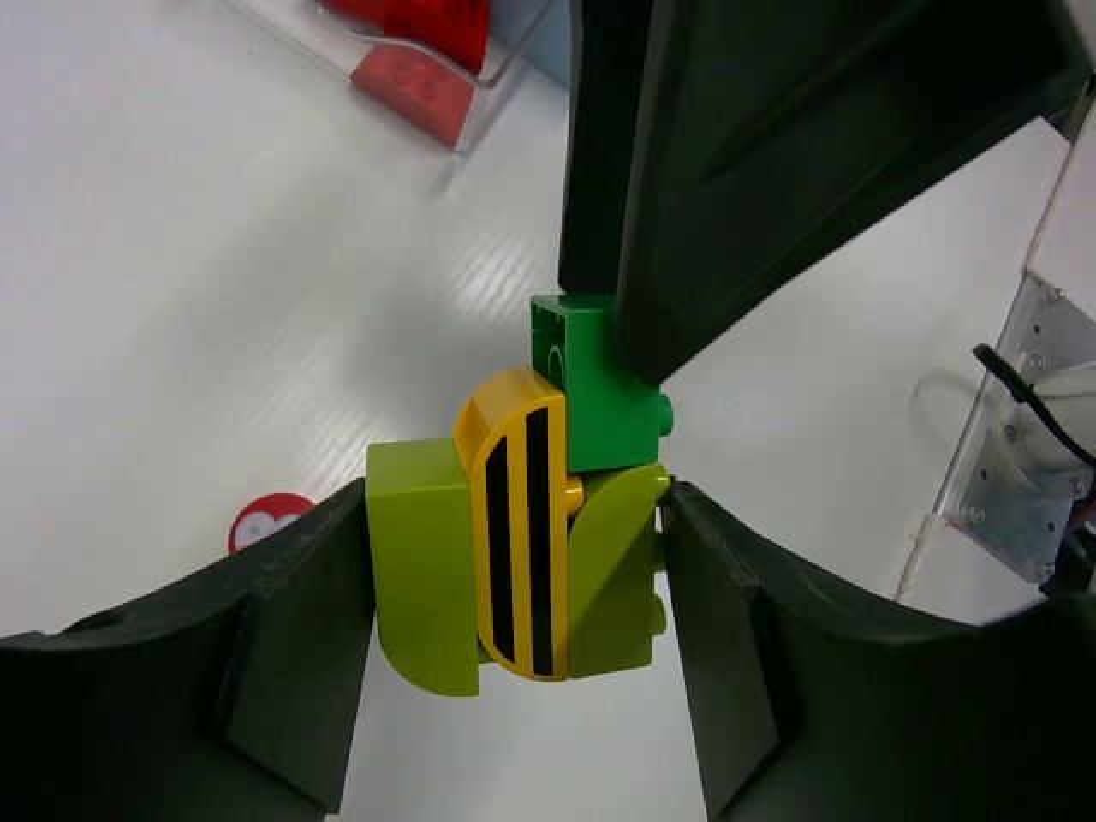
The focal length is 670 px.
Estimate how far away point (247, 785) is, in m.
0.081
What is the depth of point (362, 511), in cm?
12.8
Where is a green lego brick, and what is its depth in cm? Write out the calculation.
Pixel: (416, 483)
Endpoints: (415, 440), (429, 690)
Size in the image = sqrt((429 - 415)^2 + (690 - 440)^2) = 250 px
Actual size: about 5.1 cm
Depth = focal length * actual size / size in the image = 670 * 5.1 / 250 = 13.7 cm
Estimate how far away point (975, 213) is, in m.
0.474
